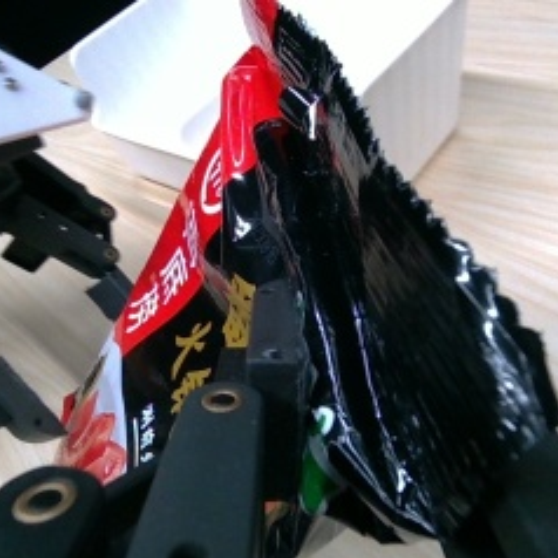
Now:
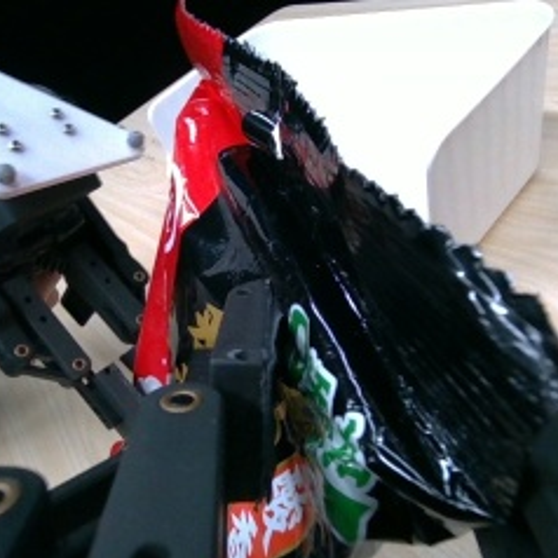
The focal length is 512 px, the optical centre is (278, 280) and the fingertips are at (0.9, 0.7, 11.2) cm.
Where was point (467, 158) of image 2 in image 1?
[388, 112]
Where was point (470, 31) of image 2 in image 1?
out of view
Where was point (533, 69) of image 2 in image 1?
[452, 28]
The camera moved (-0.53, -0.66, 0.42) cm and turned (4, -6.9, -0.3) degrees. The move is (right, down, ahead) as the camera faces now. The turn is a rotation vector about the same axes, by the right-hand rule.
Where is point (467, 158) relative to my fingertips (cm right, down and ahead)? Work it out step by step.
Match in image 1: (388, 112)
Lens distortion: small
Without the rotation = (388, 112) rotated by (-4, 6.9, 0.3) degrees = (452, 147)
Shift in x = 452 − 467 = -15 px
Pixels from centre = 452 − 278 = 174 px
Depth = (focal length × move right − pixels from centre × move ahead) ÷ shift = (512 × (-0.53) − 174 × 0.42) ÷ (-15) = (-271.36 − 73.08) ÷ (-15) = -344.44 ÷ (-15) = 23.0 cm
Right of the camera = (x − centre x) × depth ÷ focal length = (467 − 278) × 23.0 ÷ 512 = 8.5 cm
Down from the camera = (y − centre y) × depth ÷ focal length = (158 − 280) × 23.0 ÷ 512 = -5.5 cm
Offset = (right, down, depth) − fingertips = (8.5, -5.5, 23.0) − (0.9, 0.7, 11.2) = (7.6, -6.2, 11.8) cm
Is that point where the fingertips would close? no
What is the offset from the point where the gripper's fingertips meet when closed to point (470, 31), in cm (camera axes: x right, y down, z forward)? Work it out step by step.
Match in image 1: out of view, so can't triangulate
Depth ≈ 28.1 cm
Right of the camera = (x − centre x) × depth ÷ focal length = (470 − 278) × 28.1 ÷ 512 = 10.5 cm
Down from the camera = (y − centre y) × depth ÷ focal length = (31 − 280) × 28.1 ÷ 512 = -13.7 cm
Offset = (right, down, depth) − fingertips = (10.5, -13.7, 28.1) − (0.9, 0.7, 11.2) = (9.6, -14.4, 16.9) cm
Is that point where the fingertips would close? no
